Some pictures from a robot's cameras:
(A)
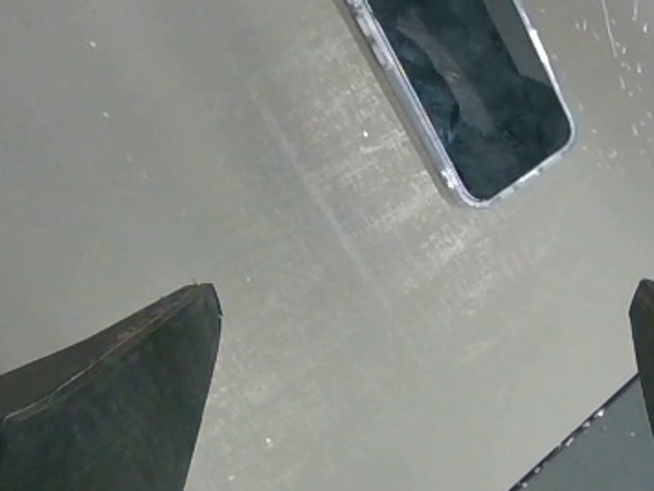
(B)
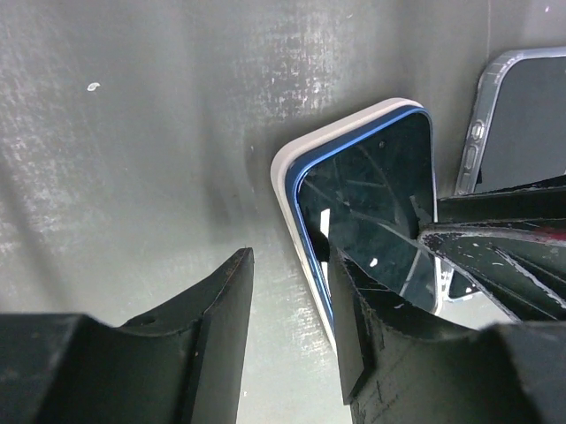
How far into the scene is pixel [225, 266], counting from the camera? 120 millimetres
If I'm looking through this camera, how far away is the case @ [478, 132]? 170 millimetres
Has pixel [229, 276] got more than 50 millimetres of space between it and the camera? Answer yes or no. yes
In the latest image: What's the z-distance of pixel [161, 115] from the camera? 126 millimetres
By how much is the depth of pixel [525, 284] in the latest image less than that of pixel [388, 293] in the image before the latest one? 193 millimetres
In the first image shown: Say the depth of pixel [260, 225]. 315 millimetres
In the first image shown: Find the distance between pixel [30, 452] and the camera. 86 millimetres
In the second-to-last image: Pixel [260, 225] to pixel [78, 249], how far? 72 millimetres
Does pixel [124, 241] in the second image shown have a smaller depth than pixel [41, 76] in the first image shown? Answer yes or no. yes
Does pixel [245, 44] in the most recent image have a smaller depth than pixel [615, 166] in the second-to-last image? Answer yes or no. yes
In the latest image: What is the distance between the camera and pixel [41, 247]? 132 millimetres
